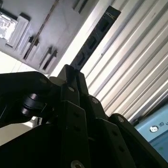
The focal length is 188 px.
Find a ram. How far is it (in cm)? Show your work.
Position in the image: (97, 36)
Endpoints: (75, 68), (115, 9)
Span in pixels = sqrt((115 - 75)^2 + (68 - 9)^2) = 71 px
Actual span: about 5.4 cm
Depth = focal length * actual span / span in pixels = 188 * 5.4 / 71 = 14.3 cm
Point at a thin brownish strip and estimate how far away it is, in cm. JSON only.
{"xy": [48, 15], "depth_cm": 29.3}
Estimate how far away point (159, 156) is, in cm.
9.3
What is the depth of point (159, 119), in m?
0.365
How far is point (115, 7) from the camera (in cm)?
29.5
